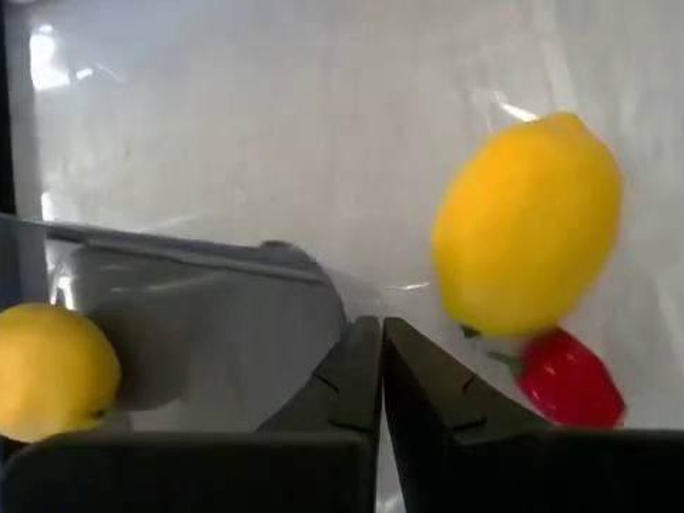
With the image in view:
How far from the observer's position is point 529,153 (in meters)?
0.121

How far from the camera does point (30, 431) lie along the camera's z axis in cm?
17.1

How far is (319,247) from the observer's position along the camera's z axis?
0.192 m

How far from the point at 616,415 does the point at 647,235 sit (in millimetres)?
59

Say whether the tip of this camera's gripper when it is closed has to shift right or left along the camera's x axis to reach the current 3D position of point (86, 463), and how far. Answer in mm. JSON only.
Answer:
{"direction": "left", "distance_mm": 30}

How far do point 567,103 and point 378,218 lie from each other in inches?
3.12

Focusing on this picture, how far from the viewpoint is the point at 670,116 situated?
0.151m

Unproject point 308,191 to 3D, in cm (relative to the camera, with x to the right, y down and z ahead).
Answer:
(-1.4, -2.7, 19.5)

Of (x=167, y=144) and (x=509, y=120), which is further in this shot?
(x=167, y=144)

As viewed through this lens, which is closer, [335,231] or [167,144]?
[335,231]

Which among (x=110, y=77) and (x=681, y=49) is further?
(x=110, y=77)

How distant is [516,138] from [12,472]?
12.6cm

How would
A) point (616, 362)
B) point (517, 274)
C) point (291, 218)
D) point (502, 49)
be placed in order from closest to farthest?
point (517, 274)
point (616, 362)
point (502, 49)
point (291, 218)

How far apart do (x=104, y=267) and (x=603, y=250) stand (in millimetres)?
213

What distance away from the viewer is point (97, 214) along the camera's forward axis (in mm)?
234

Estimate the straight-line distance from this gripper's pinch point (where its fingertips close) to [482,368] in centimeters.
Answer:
7.3

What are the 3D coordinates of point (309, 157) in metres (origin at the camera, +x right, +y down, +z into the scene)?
(-0.014, -0.042, 0.196)

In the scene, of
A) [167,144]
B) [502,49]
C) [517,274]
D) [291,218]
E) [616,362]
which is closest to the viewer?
[517,274]

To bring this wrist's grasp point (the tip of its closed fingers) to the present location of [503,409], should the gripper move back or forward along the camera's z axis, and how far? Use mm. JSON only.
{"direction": "back", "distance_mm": 46}

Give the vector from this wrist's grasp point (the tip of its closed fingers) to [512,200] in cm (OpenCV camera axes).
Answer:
(3.5, -3.5, 1.2)

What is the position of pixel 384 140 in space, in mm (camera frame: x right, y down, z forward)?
(17, -47, 186)

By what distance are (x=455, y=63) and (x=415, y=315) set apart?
9.8 centimetres

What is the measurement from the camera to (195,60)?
0.221 metres

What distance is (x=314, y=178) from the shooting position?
0.639 feet

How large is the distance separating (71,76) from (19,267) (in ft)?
0.348

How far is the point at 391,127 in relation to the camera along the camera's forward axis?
0.607 ft

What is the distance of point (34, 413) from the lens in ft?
0.559
